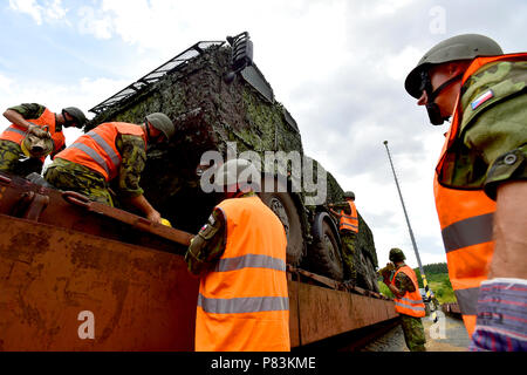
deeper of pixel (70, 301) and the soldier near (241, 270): the soldier near (241, 270)
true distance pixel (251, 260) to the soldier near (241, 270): 0.07 m
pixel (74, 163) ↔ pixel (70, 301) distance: 1.14 m
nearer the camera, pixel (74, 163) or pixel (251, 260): pixel (251, 260)
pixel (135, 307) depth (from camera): 1.48 m
